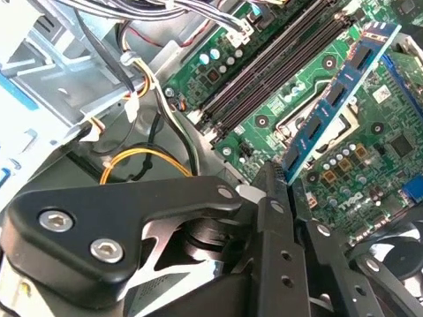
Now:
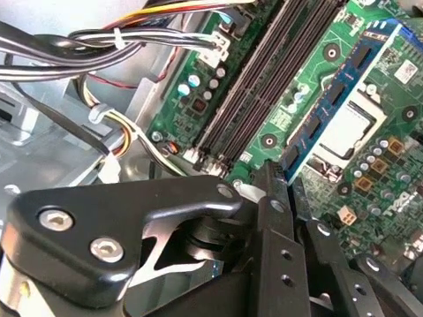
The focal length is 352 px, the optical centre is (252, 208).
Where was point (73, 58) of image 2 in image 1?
[130, 5]
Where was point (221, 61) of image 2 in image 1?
[242, 44]
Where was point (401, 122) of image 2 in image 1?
[369, 133]
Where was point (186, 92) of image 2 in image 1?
[206, 61]
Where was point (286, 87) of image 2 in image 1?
[287, 81]
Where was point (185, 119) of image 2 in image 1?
[197, 84]
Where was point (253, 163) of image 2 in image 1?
[243, 137]
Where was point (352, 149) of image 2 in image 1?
[327, 145]
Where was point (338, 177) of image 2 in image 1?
[310, 165]
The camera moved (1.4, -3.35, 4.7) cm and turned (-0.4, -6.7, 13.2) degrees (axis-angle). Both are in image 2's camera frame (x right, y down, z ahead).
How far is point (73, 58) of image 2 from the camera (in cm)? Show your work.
Same point in image 1: (130, 5)
Lens distortion: small
Corrected for the turn = (130, 5) rotated by (0.4, 6.7, -13.2) degrees = (133, 37)
Parallax in x = 133 - 73 = 60 px
Pixels from centre = 133 - 252 = -119 px
Depth = (focal length * move right - pixels from centre * move ahead) / parallax = (352 * 1.4 - (-119) * 4.7) / 60 = (492.8 - (-559.3)) / 60 = 1052.1 / 60 = 17.5 cm
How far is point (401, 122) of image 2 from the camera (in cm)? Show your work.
Same point in image 1: (369, 133)
Lens distortion: small
Corrected for the turn = (369, 133) rotated by (0.4, 6.7, -13.2) degrees = (395, 96)
Parallax in y = 96 - 122 = -26 px
Pixels from centre = 96 - 208 = -112 px
Depth = (focal length * move down - pixels from centre * move ahead) / parallax = (352 * (-3.35) - (-112) * 4.7) / (-26) = (-1179.2 - (-526.4)) / (-26) = -652.8 / (-26) = 25.1 cm
